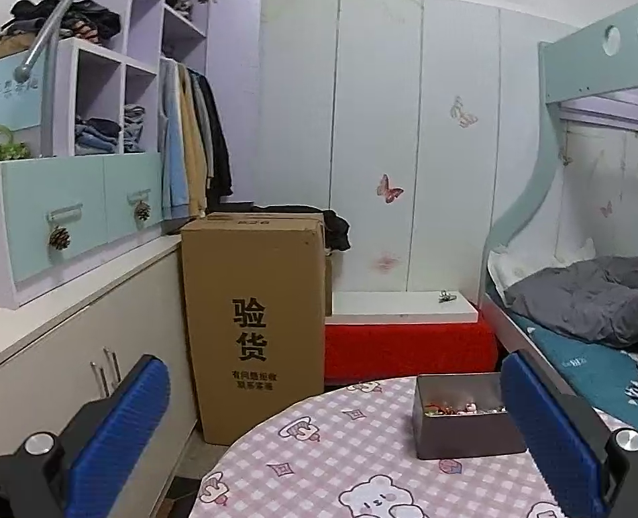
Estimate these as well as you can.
The spot at pixel x=598, y=376 lies at roughly 1.03 m from the camera.
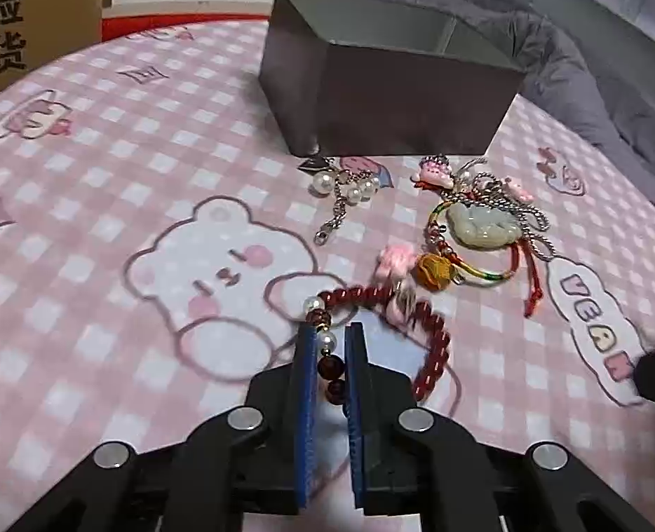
The spot at pixel x=502, y=53 lies at roughly 0.24 m from the camera.
